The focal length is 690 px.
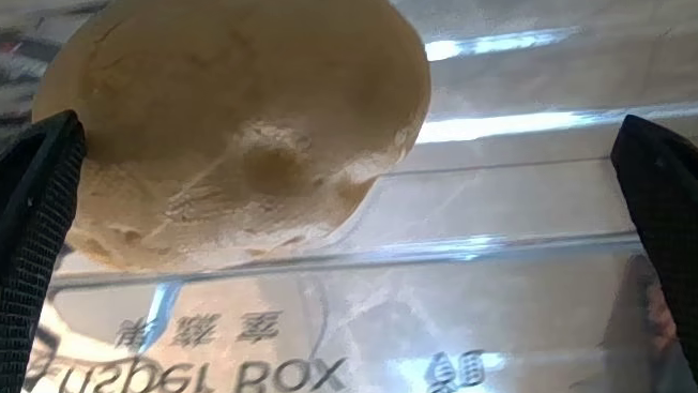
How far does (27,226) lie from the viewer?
8.7cm

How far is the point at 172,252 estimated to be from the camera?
13.8 cm

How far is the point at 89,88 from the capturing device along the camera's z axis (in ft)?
0.414

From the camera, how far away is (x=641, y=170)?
0.376 feet

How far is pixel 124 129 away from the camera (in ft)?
0.414

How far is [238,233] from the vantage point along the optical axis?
0.137m

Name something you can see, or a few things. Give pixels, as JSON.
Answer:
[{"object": "clear fridge drawer", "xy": [358, 369]}, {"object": "tan bun", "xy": [237, 101]}]

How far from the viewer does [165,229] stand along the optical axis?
134 millimetres
